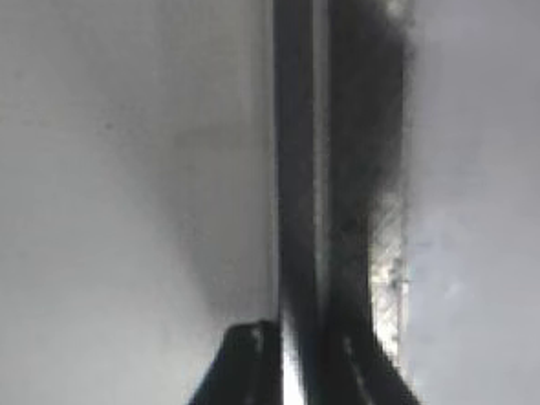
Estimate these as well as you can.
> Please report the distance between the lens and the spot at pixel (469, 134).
around 10.6cm
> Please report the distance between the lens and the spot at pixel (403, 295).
around 11.6cm
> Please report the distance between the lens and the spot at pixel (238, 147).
around 10.7cm
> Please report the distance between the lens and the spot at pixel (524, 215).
around 11.1cm
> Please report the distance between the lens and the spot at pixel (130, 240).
around 11.3cm
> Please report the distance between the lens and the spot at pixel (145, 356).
around 12.0cm
